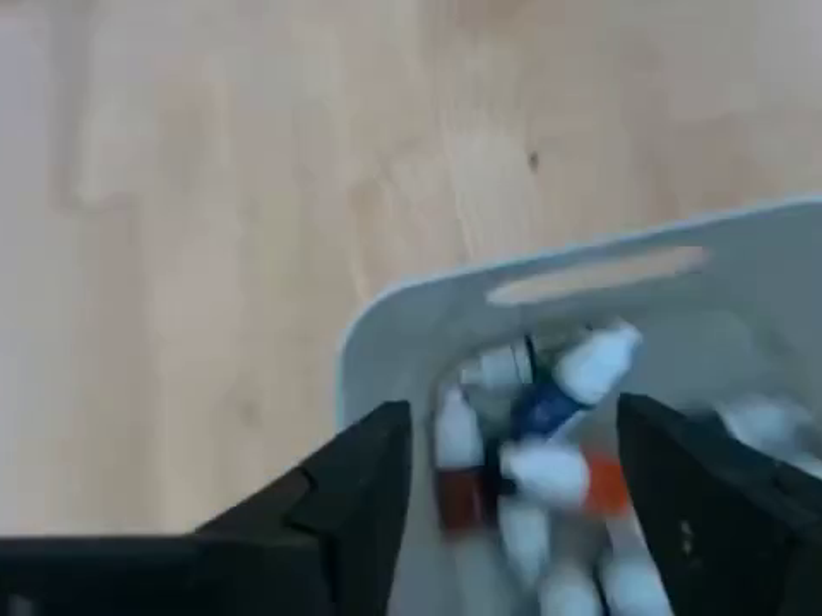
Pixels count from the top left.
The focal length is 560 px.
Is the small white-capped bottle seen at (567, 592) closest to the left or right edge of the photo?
right
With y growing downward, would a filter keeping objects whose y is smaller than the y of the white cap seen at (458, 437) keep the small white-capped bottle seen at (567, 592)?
no
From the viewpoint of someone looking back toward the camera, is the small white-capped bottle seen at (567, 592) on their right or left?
left
